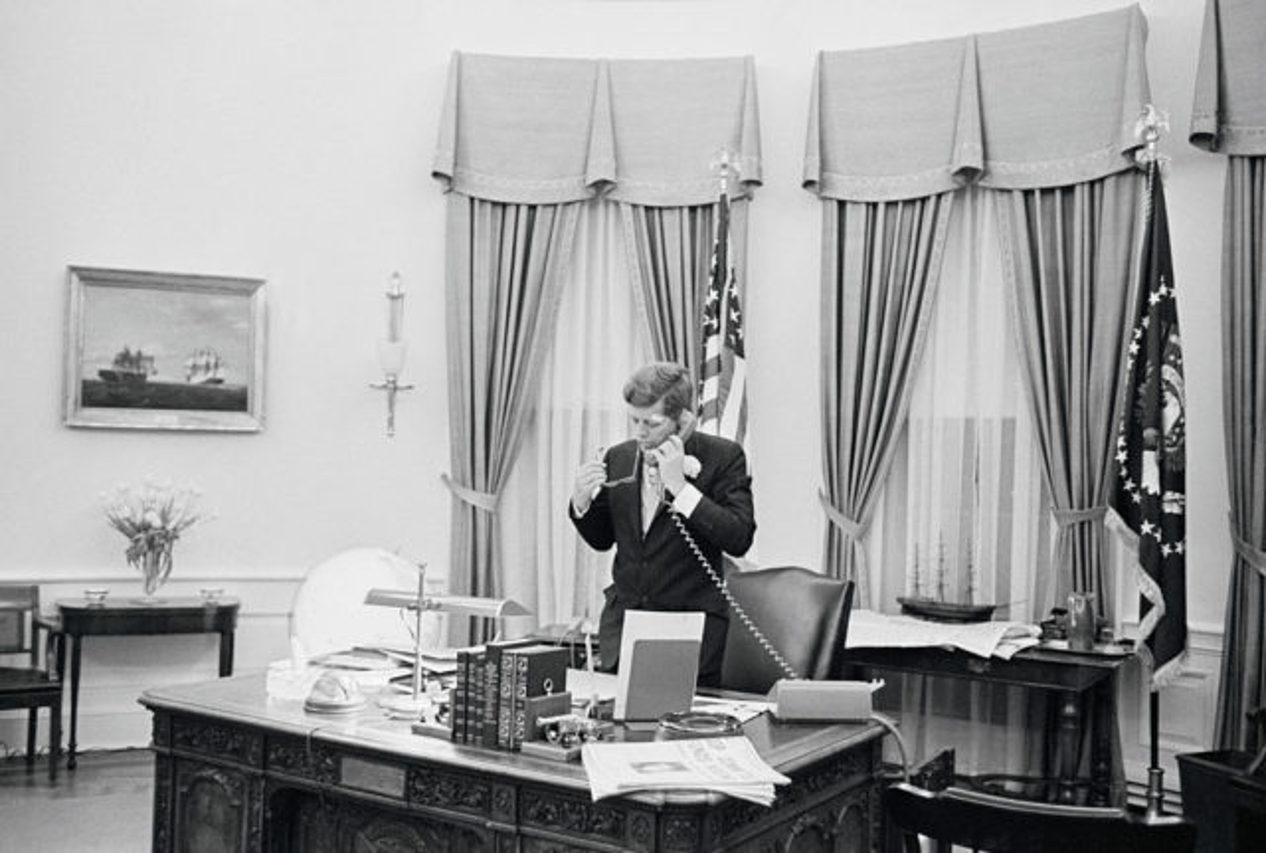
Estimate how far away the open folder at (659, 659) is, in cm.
268.6
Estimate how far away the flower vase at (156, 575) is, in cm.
550.4
